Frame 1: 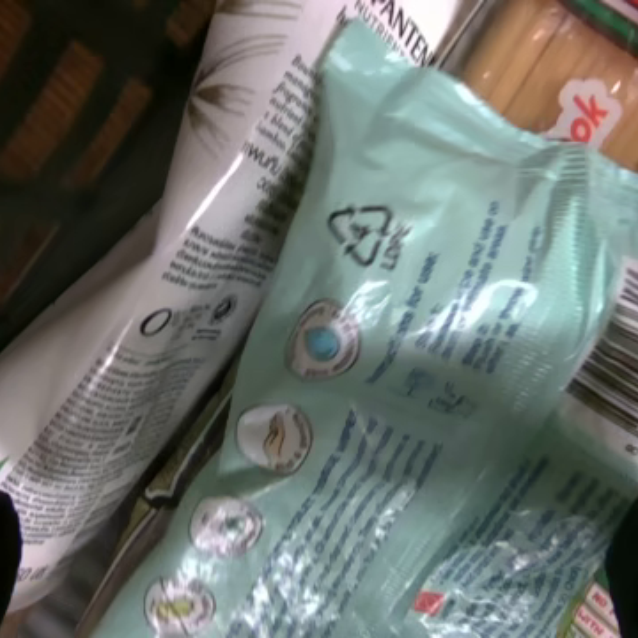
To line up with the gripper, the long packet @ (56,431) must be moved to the right in this image.
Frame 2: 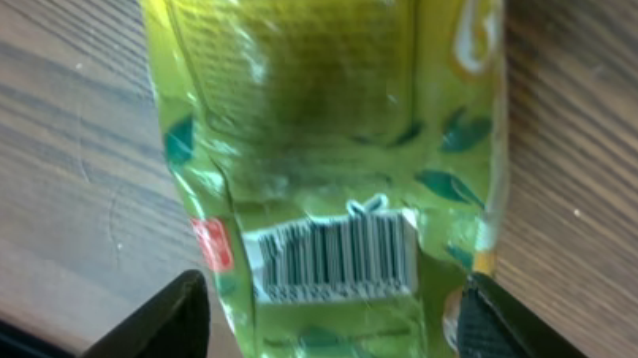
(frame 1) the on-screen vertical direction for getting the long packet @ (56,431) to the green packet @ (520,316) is up
